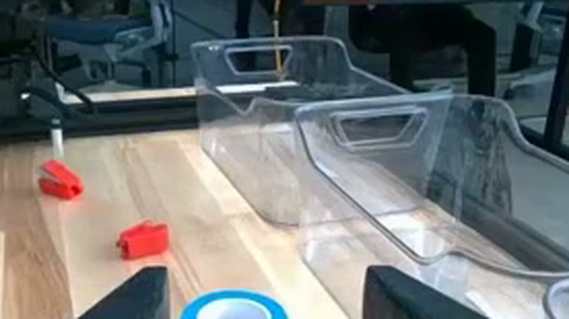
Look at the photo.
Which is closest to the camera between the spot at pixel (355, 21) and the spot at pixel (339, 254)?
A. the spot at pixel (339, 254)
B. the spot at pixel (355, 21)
A
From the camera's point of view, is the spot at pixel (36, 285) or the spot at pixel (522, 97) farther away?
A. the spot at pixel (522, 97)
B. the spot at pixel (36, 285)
A
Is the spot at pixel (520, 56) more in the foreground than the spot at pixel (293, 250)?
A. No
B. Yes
A
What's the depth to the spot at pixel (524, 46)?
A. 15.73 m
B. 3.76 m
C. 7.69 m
B
